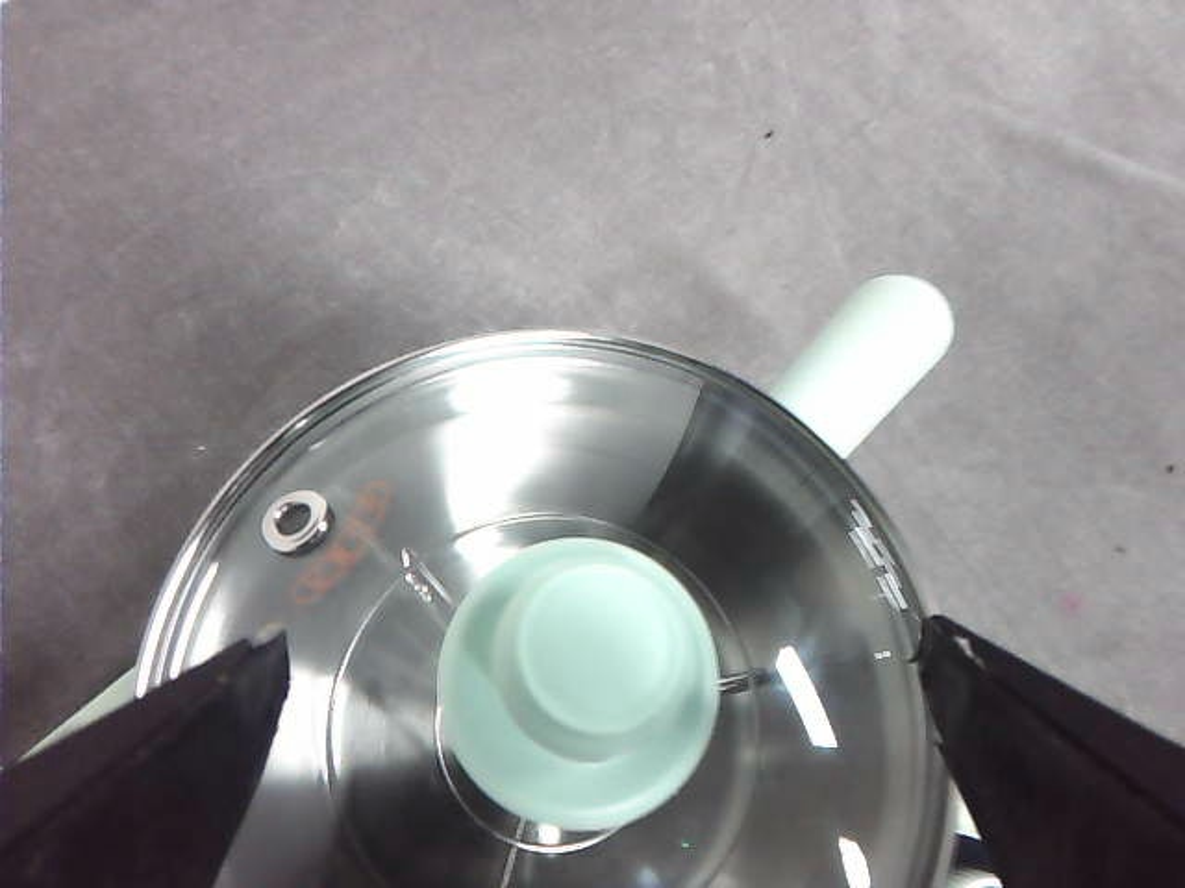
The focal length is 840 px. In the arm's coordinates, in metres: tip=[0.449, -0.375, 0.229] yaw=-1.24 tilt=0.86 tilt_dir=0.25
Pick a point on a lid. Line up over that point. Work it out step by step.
Lid: at (539, 631)
Spot straight below the gripper: (611, 652)
Gap right in the picture ≈ -0.011 m
Gap up in the picture ≈ 0.003 m
Picture right, in the arm's axes = (cos(yaw), sin(yaw)) = (cos(-1.24), sin(-1.24)) = (0.325, -0.946)
Picture up, in the arm's axes = (-sin(yaw), cos(yaw)) = (0.946, 0.325)
Move = gap right × picture right + gap up × picture up = -0.011 × (0.325, -0.946) + 0.003 × (0.946, 0.325) = (-0.001, 0.011) m
New position = tip + move = (0.449, -0.375) + (-0.001, 0.011) = (0.448, -0.364) m
Length of the move = √((-0.001)² + 0.011²) = 0.011 m
Lined up before the move (within 0.02 m)? 0.011 < 0.02, so yes
